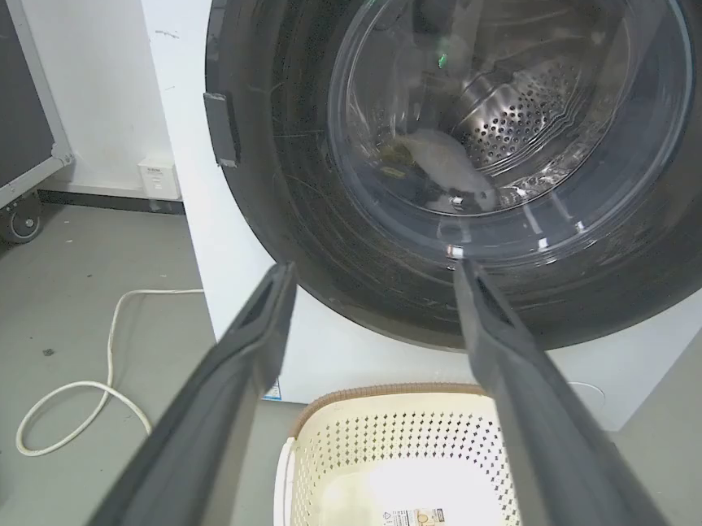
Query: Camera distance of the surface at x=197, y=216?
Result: The surface at x=197, y=216 sits about 17.3 in away.
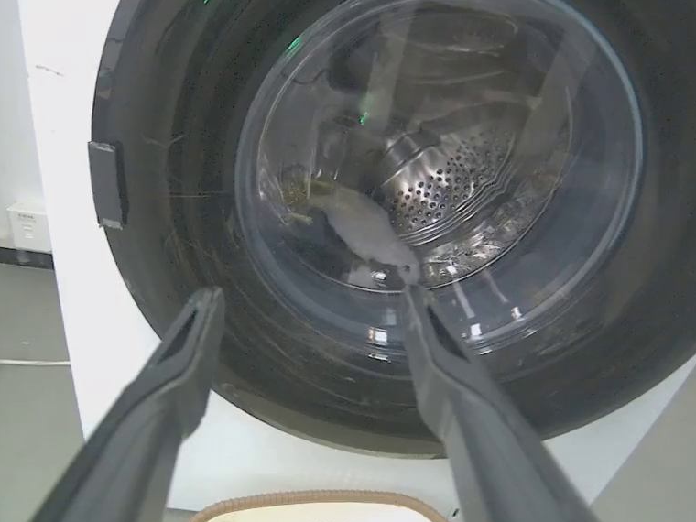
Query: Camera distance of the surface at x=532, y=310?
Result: The surface at x=532, y=310 sits about 16.0 in away.
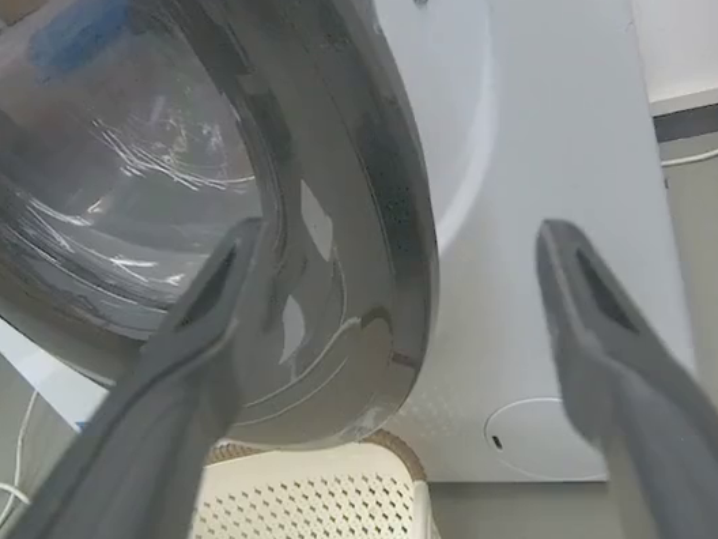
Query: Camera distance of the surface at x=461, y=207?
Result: The surface at x=461, y=207 sits about 16.4 in away.
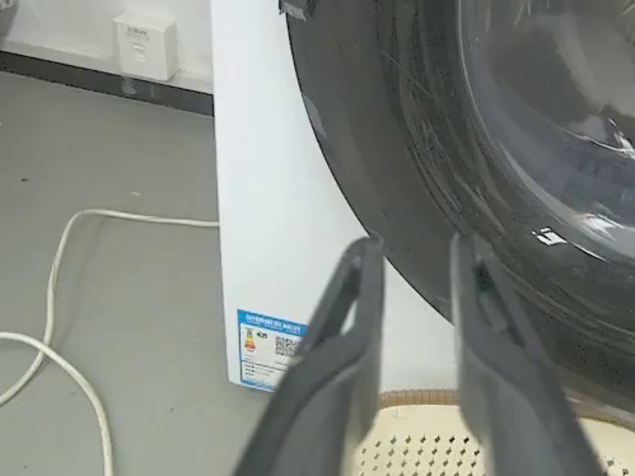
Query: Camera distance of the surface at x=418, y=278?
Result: The surface at x=418, y=278 sits about 18.2 in away.
